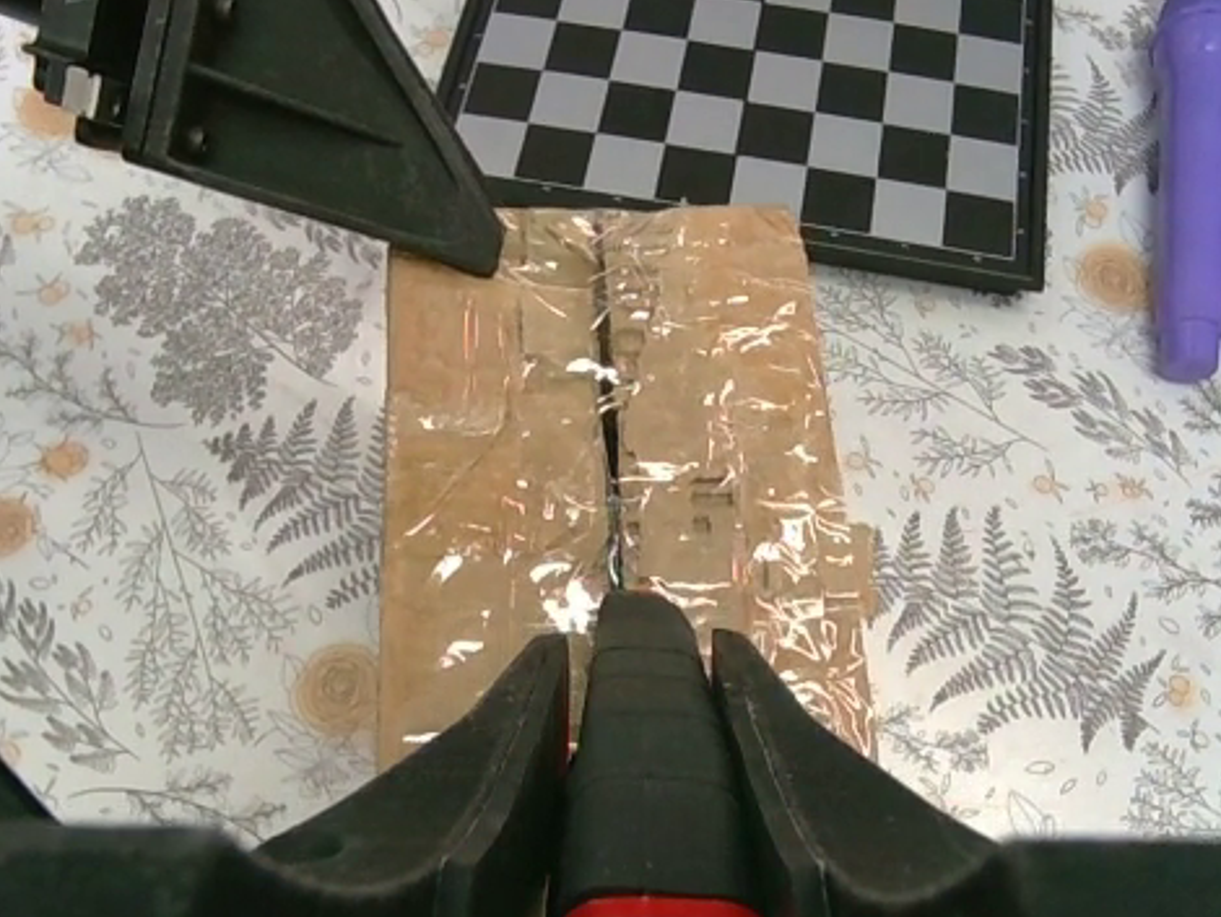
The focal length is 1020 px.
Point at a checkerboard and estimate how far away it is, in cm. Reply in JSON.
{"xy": [814, 53], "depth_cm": 54.1}
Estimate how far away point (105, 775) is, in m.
0.416
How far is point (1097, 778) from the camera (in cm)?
42.8
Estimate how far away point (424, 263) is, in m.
0.257
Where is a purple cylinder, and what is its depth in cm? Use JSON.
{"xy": [1201, 45], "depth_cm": 52.7}
